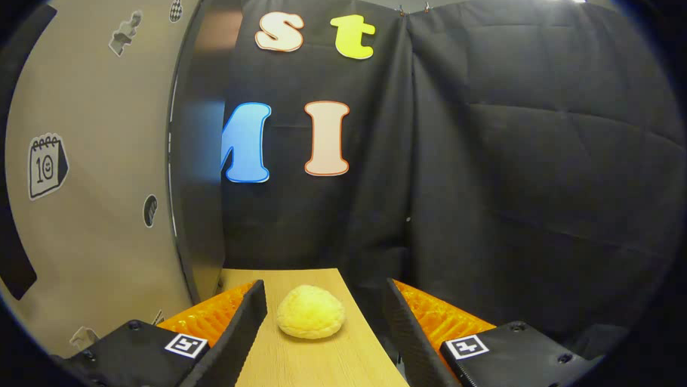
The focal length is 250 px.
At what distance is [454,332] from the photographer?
0.083 m

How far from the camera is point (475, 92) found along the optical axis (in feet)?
2.166

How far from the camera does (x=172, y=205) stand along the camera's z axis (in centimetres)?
29.1

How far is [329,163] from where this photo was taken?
869mm

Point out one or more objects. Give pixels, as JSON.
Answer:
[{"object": "open door", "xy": [99, 158]}, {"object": "bench", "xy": [311, 384]}]

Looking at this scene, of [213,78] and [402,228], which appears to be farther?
[402,228]

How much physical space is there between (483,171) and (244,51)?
3.178ft

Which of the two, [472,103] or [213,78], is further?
[472,103]

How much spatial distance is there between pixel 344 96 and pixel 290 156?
340 mm

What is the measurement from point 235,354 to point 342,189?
2.706 feet

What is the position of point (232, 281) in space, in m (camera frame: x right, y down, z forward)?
(-0.336, 0.313, 0.648)

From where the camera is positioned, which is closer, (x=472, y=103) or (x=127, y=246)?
(x=127, y=246)

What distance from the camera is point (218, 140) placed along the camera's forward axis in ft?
1.833

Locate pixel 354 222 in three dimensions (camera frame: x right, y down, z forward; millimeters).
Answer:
(42, 125, 912)

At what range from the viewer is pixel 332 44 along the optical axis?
0.832 metres

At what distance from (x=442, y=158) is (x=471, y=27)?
2.029 ft

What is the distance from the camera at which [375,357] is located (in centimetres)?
37.8

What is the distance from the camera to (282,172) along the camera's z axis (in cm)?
82.1
